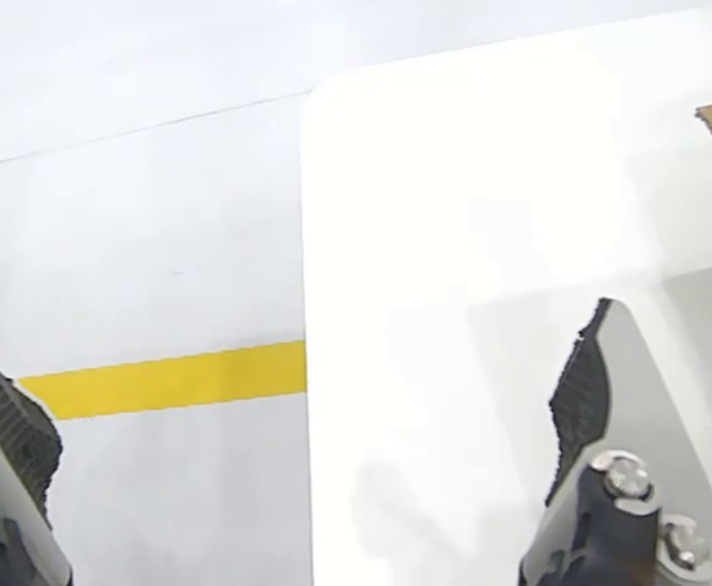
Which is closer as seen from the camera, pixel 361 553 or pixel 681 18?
pixel 361 553

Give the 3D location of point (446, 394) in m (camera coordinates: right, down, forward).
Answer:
(0.053, 0.060, 0.376)

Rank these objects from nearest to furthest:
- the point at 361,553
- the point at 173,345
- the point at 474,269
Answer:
the point at 361,553
the point at 474,269
the point at 173,345

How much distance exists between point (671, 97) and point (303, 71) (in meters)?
1.062

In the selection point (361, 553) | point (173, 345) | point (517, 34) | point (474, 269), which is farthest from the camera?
point (517, 34)

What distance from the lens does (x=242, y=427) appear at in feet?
3.470

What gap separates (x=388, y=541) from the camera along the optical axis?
0.342 meters

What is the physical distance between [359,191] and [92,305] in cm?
92.2

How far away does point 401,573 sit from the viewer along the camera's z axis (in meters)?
0.334

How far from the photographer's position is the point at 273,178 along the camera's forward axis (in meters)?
1.269

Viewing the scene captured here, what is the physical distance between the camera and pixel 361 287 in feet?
1.364

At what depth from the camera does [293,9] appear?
1.476 meters

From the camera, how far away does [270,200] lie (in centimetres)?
124.8

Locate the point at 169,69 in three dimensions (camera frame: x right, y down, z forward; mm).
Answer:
(-451, -549, 1454)

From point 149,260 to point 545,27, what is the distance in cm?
96.9

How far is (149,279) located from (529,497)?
39.59 inches

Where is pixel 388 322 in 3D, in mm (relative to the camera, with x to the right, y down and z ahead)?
(20, 18, 402)

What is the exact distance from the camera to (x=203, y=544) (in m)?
0.976

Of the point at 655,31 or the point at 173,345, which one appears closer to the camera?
the point at 655,31

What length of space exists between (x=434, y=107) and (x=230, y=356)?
752 mm

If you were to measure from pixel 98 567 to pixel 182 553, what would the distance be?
0.147m

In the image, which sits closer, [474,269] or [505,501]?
[505,501]

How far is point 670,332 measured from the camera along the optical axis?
376 millimetres
